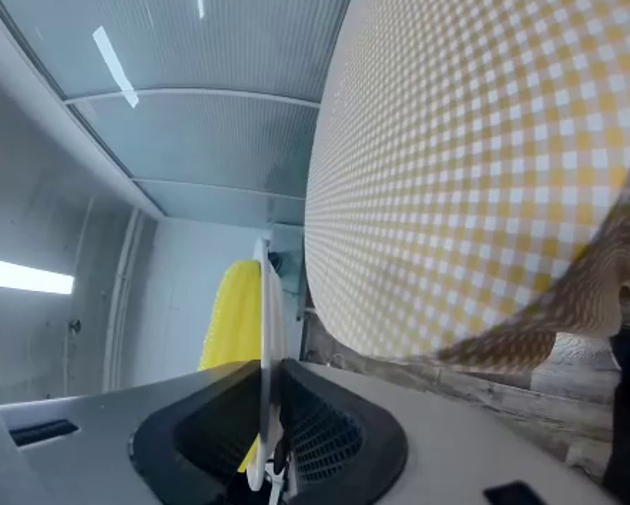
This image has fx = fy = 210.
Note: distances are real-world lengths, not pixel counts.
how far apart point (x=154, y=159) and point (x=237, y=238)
approx. 156.9 cm
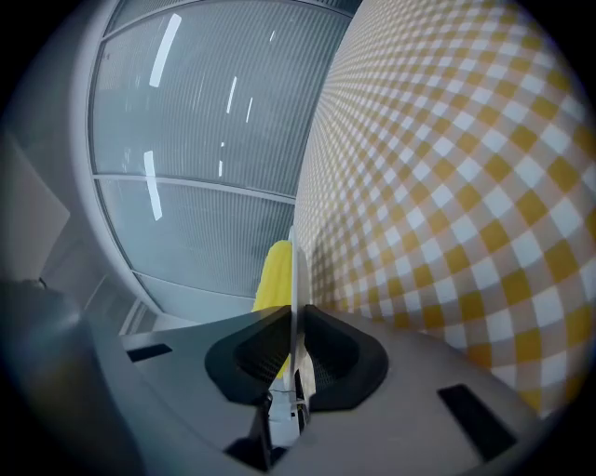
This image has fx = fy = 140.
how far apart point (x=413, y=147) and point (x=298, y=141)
approx. 67.1 cm
